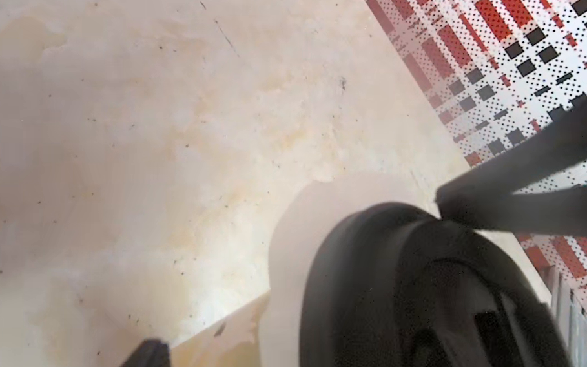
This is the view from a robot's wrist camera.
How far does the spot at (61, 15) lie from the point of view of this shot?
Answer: approximately 0.291 meters
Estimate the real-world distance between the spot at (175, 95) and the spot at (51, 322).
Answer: approximately 0.167 meters
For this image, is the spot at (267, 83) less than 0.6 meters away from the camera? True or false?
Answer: true
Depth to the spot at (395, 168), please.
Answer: approximately 0.511 meters
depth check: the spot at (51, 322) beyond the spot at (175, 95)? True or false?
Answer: false
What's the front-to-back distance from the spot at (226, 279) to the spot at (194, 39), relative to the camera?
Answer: approximately 0.067 meters
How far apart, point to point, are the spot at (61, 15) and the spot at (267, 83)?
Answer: approximately 0.184 meters
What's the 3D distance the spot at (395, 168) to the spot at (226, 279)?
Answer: approximately 0.275 meters
